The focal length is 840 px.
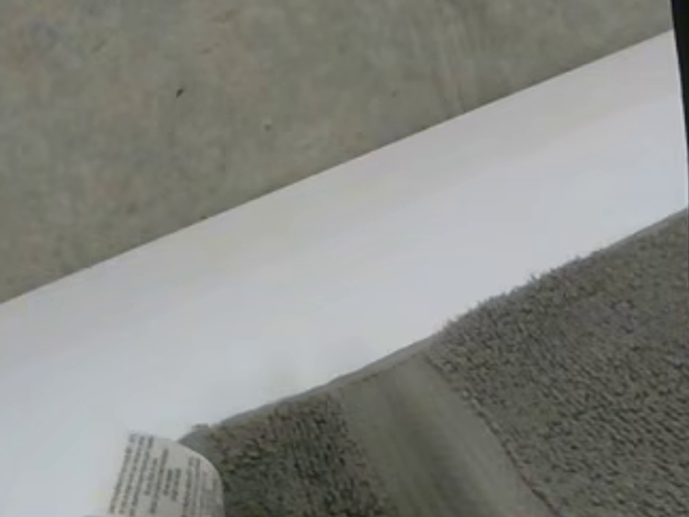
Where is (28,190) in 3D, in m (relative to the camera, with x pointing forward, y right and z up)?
(0.640, -0.231, 0.052)

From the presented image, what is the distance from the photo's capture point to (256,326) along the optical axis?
1.548 feet

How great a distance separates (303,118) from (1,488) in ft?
1.191

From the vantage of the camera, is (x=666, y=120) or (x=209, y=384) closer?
(x=209, y=384)

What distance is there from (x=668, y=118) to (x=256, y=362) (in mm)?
321

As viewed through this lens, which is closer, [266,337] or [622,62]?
[266,337]

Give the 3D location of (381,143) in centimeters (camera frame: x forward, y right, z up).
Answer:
(69.5, 3.2, 9.7)

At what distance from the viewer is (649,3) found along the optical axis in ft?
2.367

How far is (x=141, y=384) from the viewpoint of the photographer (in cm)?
45.7

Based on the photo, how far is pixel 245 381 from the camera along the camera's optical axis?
16.51 inches

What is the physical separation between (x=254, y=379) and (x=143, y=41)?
1.056ft

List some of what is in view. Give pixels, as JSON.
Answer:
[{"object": "towel", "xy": [556, 507]}]

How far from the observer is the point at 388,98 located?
0.686 meters

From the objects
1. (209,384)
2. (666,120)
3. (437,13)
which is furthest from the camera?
(437,13)

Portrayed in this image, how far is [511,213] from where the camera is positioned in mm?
490

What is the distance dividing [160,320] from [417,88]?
0.980 ft

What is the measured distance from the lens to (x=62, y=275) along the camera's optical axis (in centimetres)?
66.1

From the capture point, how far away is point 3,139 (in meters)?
0.625
